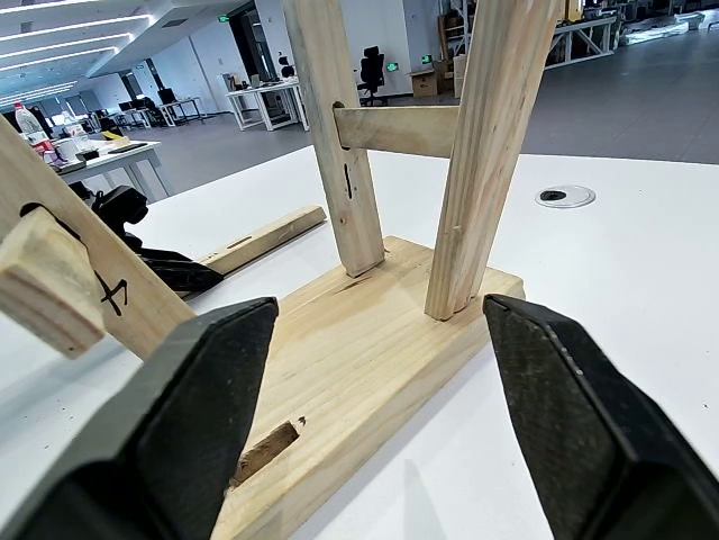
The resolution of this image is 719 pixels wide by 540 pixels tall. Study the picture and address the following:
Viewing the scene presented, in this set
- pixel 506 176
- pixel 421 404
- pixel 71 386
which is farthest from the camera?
pixel 71 386

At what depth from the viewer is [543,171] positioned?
16.22 inches

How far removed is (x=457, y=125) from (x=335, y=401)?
0.139 meters

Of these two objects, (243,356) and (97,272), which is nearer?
(243,356)

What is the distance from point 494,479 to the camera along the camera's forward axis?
153 mm

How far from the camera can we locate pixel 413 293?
0.233 metres

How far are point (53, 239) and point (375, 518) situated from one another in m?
0.175

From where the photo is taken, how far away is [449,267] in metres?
0.173

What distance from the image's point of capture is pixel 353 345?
0.204 meters

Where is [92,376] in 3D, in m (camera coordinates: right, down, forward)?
(-0.228, 0.072, 0.276)

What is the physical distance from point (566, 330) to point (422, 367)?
11.7 centimetres

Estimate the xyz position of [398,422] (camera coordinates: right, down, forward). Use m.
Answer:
(0.013, 0.071, 0.179)

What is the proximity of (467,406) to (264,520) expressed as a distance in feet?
0.362

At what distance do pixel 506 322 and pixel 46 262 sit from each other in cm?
15.1

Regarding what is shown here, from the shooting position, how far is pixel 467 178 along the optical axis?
141mm

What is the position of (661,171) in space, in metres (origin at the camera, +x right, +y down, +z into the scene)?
(0.293, -0.117, 0.347)

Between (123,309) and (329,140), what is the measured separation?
15.1 cm

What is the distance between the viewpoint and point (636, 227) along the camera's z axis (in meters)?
0.279

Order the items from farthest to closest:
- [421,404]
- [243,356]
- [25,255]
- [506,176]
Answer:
1. [421,404]
2. [506,176]
3. [25,255]
4. [243,356]

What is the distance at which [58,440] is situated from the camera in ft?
0.744

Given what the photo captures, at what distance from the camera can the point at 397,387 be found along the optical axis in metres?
0.174

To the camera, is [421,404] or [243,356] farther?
[421,404]
